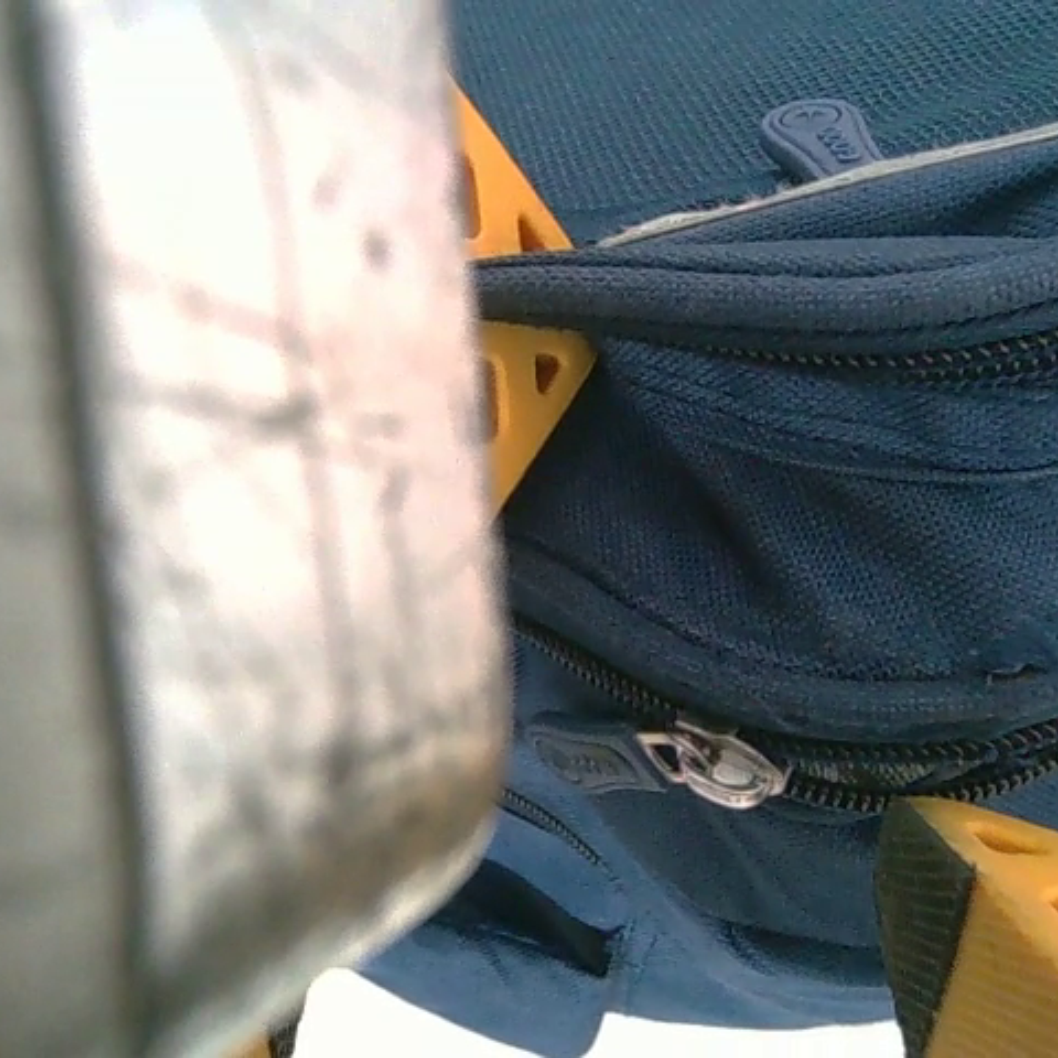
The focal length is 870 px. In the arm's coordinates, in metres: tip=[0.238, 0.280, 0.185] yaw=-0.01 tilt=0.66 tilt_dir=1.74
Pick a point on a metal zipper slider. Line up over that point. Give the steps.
Metal zipper slider: pixel (710, 761)
Where the gripper would land: (642, 795)
Error right in the image ≈ 0.011 m
Error up in the image ≈ 0.007 m
Image right, in the arm's axes = (cos(yaw), sin(yaw)) = (cos(-0.01), sin(-0.01)) = (1.000, -0.010)
Image up, in the arm's axes = (-sin(yaw), cos(yaw)) = (0.010, 1.000)
Move = error right × image right + error up × image up = 0.011 × (1.000, -0.010) + 0.007 × (0.010, 1.000) = (0.011, 0.007) m
New position = tip + move = (0.238, 0.280) + (0.011, 0.007) = (0.249, 0.287) m
Distance to move = √(0.011² + 0.007²) = 0.013 m
Lined up before moving (within 0.02 m)? 0.013 < 0.02, so yes
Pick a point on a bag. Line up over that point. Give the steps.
Bag: pixel (918, 497)
Where the gripper would land: (642, 795)
Error right in the image ≈ 0.034 m
Error up in the image ≈ 0.036 m
Image right, in the arm's axes = (cos(yaw), sin(yaw)) = (cos(-0.01), sin(-0.01)) = (1.000, -0.010)
Image up, in the arm's axes = (-sin(yaw), cos(yaw)) = (0.010, 1.000)
Move = error right × image right + error up × image up = 0.034 × (1.000, -0.010) + 0.036 × (0.010, 1.000) = (0.034, 0.036) m
New position = tip + move = (0.238, 0.280) + (0.034, 0.036) = (0.272, 0.316) m
Distance to move = √(0.034² + 0.036²) = 0.050 m
Lined up before moving (within 0.02 m)? 0.050 ≥ 0.02, so no
